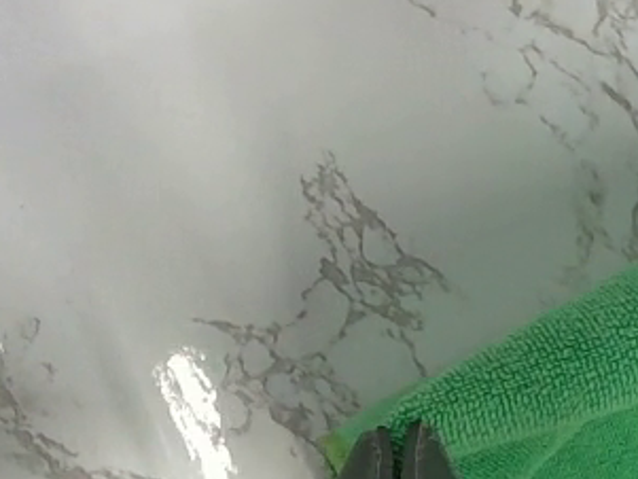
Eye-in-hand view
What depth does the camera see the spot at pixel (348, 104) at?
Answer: 0.225 m
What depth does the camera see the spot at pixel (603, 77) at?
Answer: 0.226 m
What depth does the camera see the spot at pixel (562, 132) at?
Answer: 0.227 m
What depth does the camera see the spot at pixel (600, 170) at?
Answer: 0.227 m
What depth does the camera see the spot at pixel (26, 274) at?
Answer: 0.225 m
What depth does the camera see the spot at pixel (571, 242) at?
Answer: 0.228 m
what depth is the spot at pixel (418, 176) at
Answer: 0.226 m
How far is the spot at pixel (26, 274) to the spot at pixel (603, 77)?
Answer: 0.162 m
